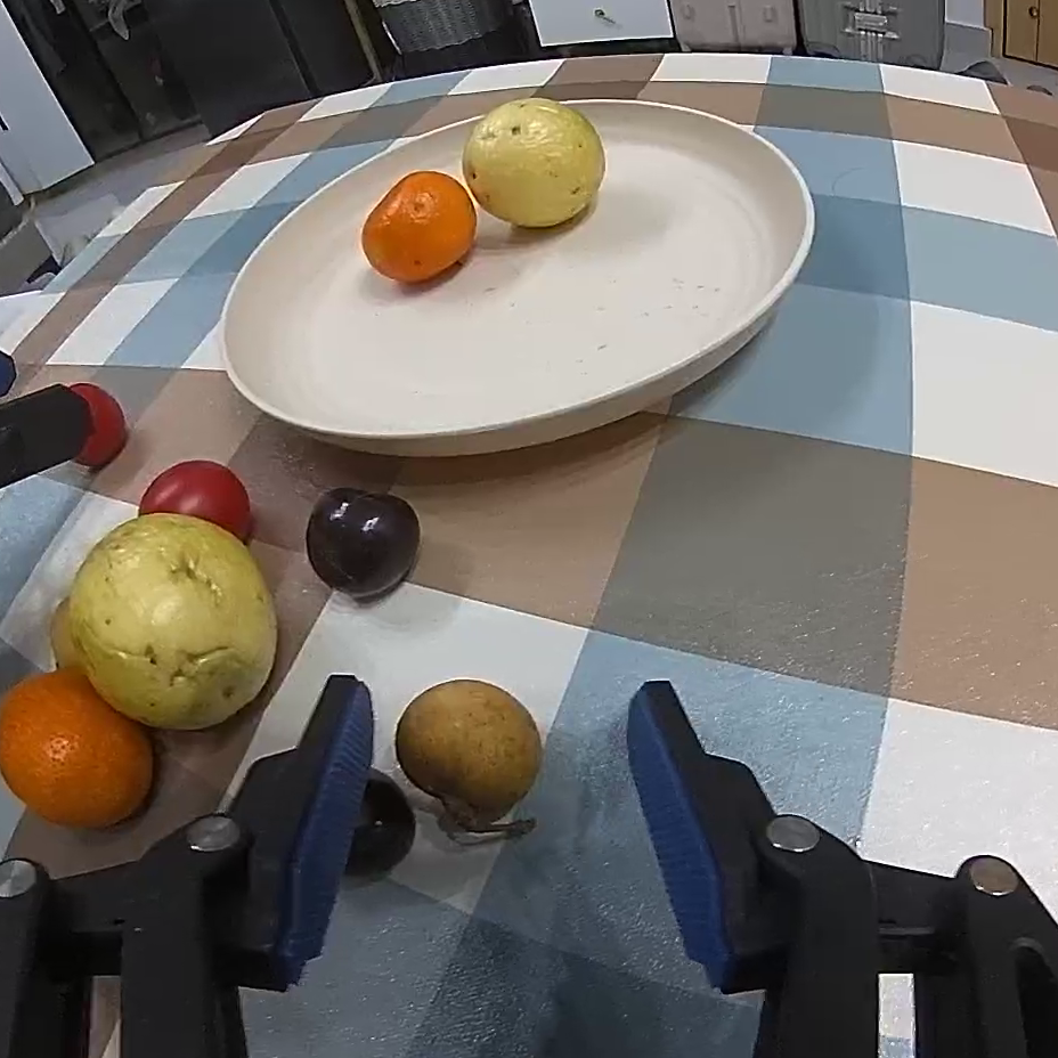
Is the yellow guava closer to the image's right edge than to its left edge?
No.

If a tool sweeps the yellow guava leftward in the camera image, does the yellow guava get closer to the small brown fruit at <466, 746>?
No.

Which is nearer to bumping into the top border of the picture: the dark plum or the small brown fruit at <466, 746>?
The dark plum.

